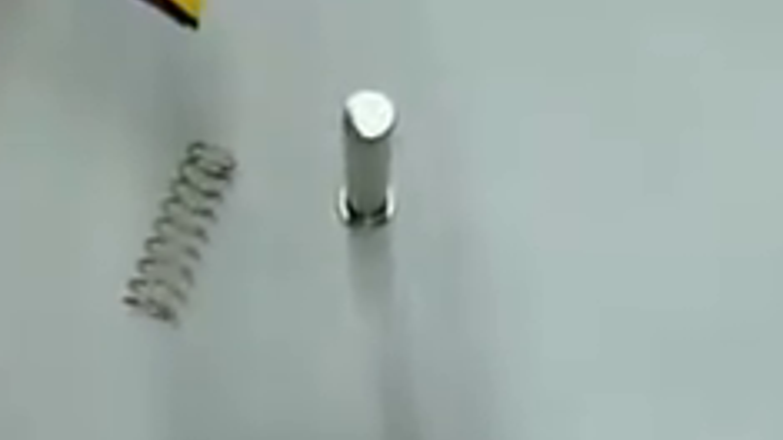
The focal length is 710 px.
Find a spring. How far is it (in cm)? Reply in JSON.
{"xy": [191, 205], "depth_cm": 20.3}
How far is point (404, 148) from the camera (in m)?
0.213
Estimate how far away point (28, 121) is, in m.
0.211
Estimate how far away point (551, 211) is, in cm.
20.9
